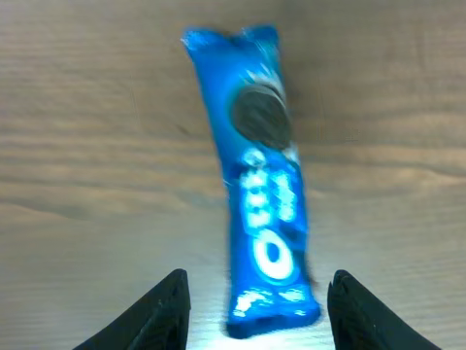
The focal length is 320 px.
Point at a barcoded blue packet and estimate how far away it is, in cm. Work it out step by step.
Location: (272, 302)
Opposite edges: (230, 35), (276, 329)
Size in the image = sqrt((276 - 230)^2 + (329 - 35)^2) = 298 px
True size ≈ 18.0 cm
Distance = focal length * true size / size in the image = 320 * 18.0 / 298 = 19.3 cm
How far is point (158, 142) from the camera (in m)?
0.22
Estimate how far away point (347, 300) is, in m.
0.07
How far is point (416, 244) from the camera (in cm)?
21.3
